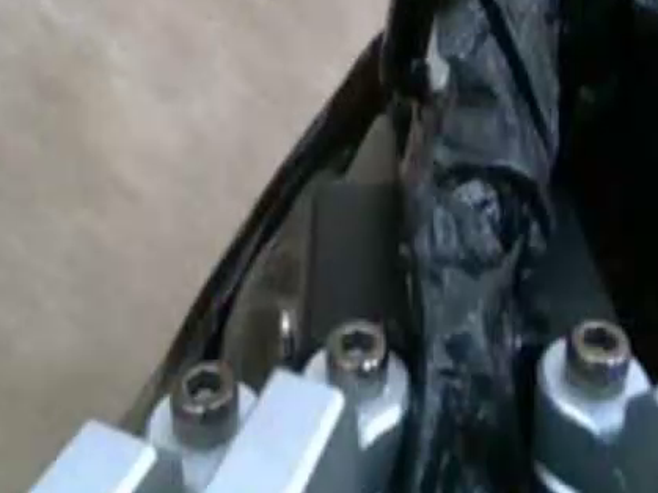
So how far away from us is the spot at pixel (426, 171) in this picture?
approx. 9.9 cm
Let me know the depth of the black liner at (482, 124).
approx. 10.1 cm
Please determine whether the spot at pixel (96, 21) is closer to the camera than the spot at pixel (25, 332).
no
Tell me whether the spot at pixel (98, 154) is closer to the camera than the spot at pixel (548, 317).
no
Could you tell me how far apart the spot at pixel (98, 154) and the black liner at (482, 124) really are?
approx. 40.9 cm
